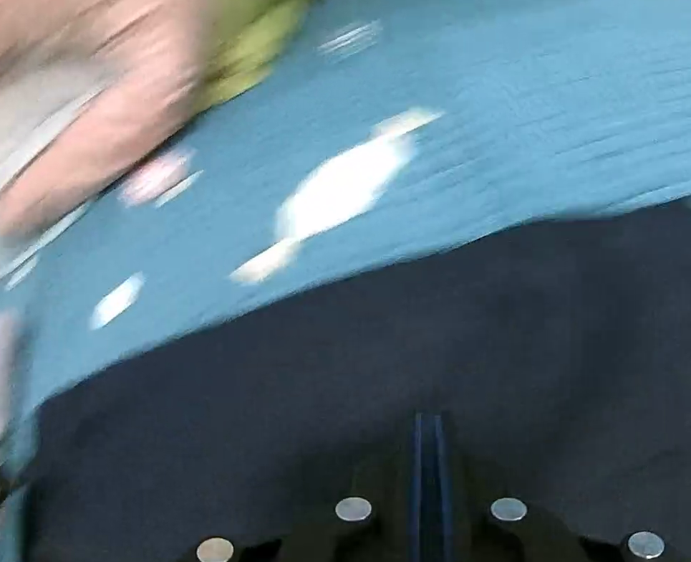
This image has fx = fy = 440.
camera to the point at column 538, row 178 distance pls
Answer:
0.25m
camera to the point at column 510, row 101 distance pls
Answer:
0.30m
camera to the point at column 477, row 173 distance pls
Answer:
0.28m
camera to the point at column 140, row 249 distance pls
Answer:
0.42m
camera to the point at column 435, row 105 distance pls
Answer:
0.34m
